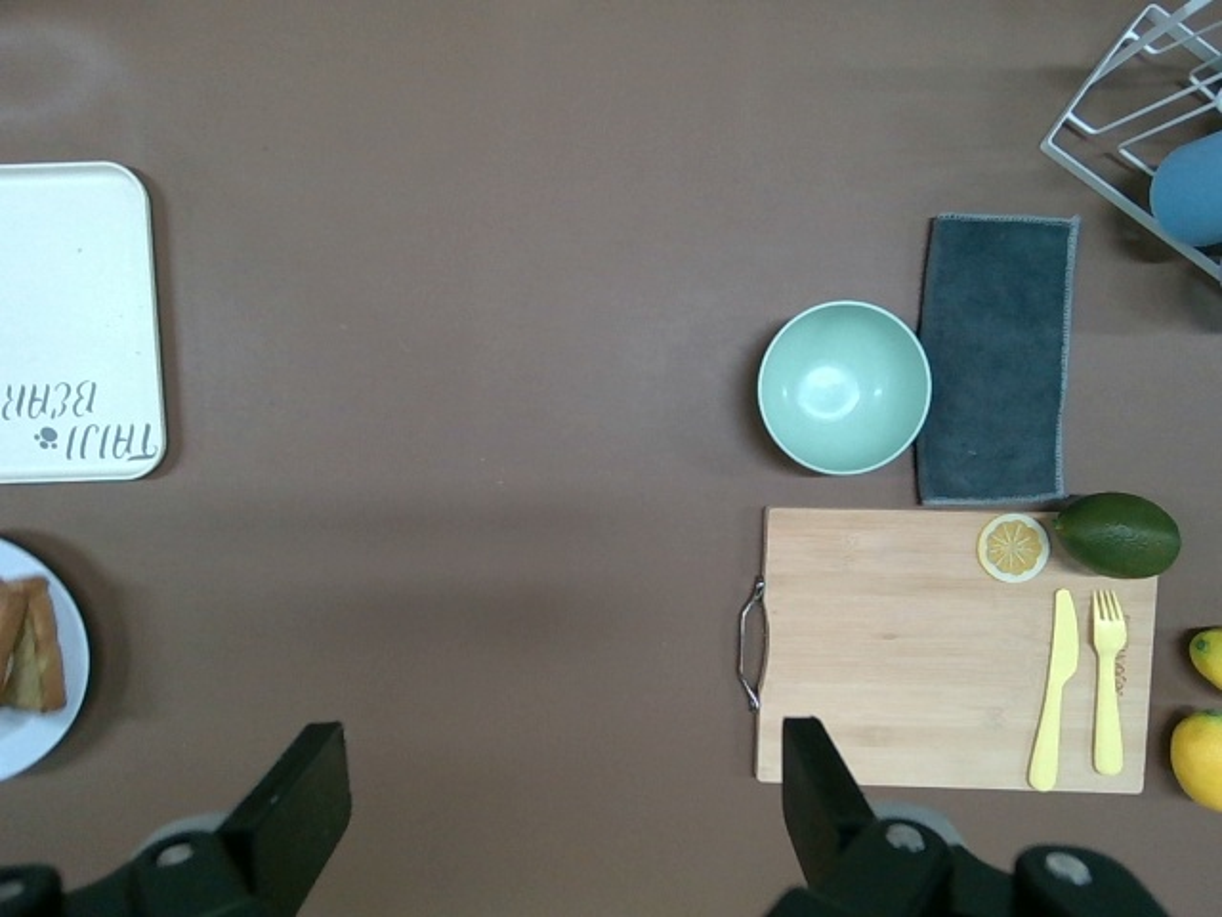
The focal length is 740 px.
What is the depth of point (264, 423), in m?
0.63
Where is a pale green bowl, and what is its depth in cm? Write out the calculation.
Location: (846, 367)
Edges: (758, 388), (930, 388)
Span in the image = 930 − 758 = 172 px
Actual span ≈ 13.2 cm
Depth = focal length × actual span ÷ span in the image = 740 × 13.2 ÷ 172 = 56.8 cm
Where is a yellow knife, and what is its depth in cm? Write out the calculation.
Location: (1062, 663)
Edges: (1042, 790), (1070, 599)
Span in the image = √((1070 − 1042)² + (790 − 599)²) = 193 px
Actual span ≈ 16.4 cm
Depth = focal length × actual span ÷ span in the image = 740 × 16.4 ÷ 193 = 62.9 cm
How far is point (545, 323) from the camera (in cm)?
61.6
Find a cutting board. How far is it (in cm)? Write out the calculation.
Location: (902, 644)
Edges: (768, 640), (1149, 657)
Span in the image = √((1149 − 768)² + (657 − 640)²) = 381 px
Actual span ≈ 32.2 cm
Depth = focal length × actual span ÷ span in the image = 740 × 32.2 ÷ 381 = 62.5 cm
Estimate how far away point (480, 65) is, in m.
0.60
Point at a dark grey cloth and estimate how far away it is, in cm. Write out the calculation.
Location: (999, 272)
Edges: (987, 502), (1001, 216)
Span in the image = √((1001 − 987)² + (502 − 216)²) = 286 px
Actual span ≈ 23.5 cm
Depth = focal length × actual span ÷ span in the image = 740 × 23.5 ÷ 286 = 60.8 cm
